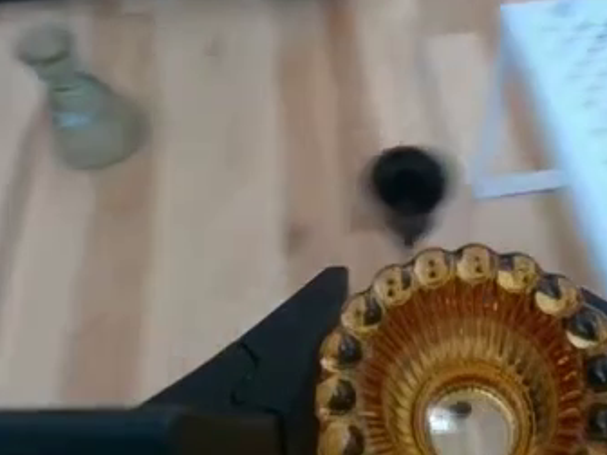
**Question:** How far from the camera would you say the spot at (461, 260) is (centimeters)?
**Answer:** roughly 7.8 centimeters

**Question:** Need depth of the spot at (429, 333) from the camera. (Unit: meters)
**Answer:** roughly 0.077 meters

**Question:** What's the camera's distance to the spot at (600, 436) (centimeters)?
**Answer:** roughly 6.8 centimeters

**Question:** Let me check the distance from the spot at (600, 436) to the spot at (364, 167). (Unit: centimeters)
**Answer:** roughly 35.8 centimeters

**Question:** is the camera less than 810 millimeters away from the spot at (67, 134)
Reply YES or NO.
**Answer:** YES

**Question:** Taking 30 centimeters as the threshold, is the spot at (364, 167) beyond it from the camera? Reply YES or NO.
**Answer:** YES

